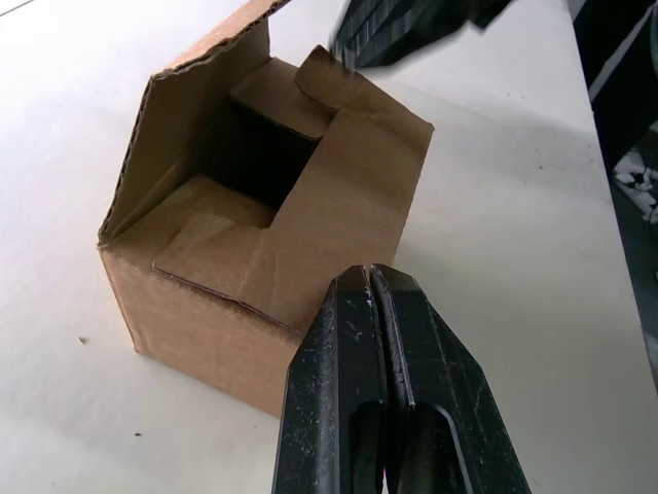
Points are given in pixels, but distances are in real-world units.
If I drew a straight line from point (378, 33) to point (90, 461), how long would it be? -> The segment joining point (378, 33) and point (90, 461) has a length of 5.8in.
If I drew a straight line from point (265, 205) to point (282, 265), how long would it be? -> The segment joining point (265, 205) and point (282, 265) has a length of 0.9in.
If I drew a straight line from point (366, 333) to point (567, 53), how long would it be? -> The segment joining point (366, 333) and point (567, 53) has a length of 17.8in.
Estimate depth: point (265, 205). -> The depth of point (265, 205) is 4.5in.
camera to point (90, 461) distance pls -> The range from the camera to point (90, 461) is 4.6in.
